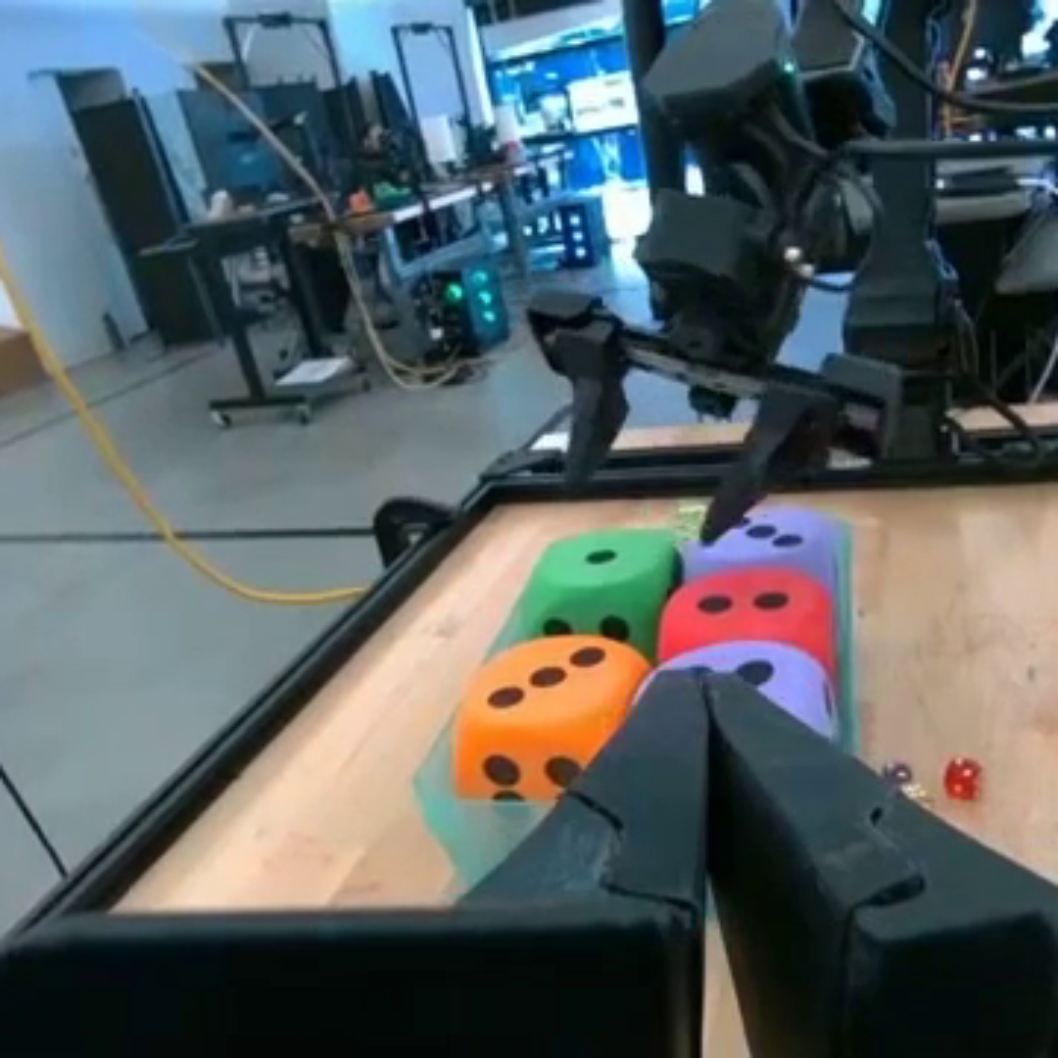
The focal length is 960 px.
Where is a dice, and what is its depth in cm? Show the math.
Location: (750, 603)
Edges: (665, 609), (832, 626)
Apparent size = sqrt((832 - 665)^2 + (626 - 609)^2) = 168 px
Real size ≈ 8.0 cm
Distance = focal length * real size / apparent size = 960 * 8.0 / 168 = 45.7 cm
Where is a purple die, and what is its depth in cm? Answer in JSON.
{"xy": [774, 665], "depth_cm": 39.2}
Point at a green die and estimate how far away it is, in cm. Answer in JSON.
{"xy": [606, 574], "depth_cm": 51.7}
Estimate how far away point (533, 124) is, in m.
5.373
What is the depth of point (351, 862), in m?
0.465
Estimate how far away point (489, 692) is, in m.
0.428
